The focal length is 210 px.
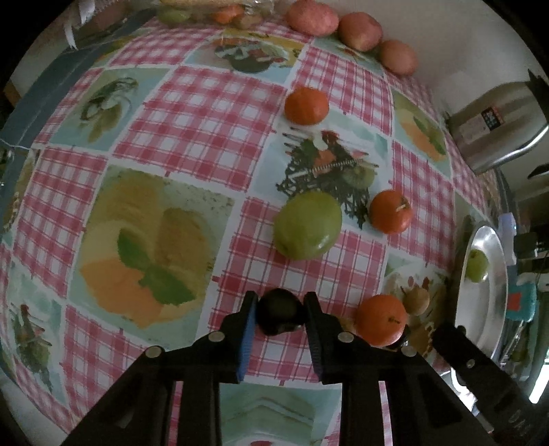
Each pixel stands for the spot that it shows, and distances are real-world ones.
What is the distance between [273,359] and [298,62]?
0.957 feet

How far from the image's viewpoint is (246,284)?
136mm

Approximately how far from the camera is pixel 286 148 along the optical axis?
0.515ft

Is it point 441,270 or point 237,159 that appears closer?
point 237,159

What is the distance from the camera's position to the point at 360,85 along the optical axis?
0.191 m

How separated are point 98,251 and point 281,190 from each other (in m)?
0.146

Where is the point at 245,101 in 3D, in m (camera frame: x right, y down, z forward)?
(-0.029, -0.124, 0.155)

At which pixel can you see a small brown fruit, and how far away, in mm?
(416,300), 147 mm

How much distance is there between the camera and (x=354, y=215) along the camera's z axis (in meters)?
0.162

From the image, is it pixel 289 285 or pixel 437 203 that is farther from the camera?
pixel 437 203

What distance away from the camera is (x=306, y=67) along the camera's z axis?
0.583ft

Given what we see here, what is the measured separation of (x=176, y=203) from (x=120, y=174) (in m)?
0.058

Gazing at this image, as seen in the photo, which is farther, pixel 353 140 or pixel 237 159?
pixel 353 140

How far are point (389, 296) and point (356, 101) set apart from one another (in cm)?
20.1

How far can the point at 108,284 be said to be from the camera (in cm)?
11.2

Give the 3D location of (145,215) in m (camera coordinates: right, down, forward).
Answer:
(-0.093, -0.018, 0.125)

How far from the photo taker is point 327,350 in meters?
0.070

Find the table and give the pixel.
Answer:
(191, 113)

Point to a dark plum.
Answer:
(281, 315)

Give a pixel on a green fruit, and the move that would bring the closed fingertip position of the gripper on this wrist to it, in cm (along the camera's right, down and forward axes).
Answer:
(308, 224), offset (1.7, -4.4, -1.5)

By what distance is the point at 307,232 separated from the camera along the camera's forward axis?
0.116 metres

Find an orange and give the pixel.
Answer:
[390, 211]
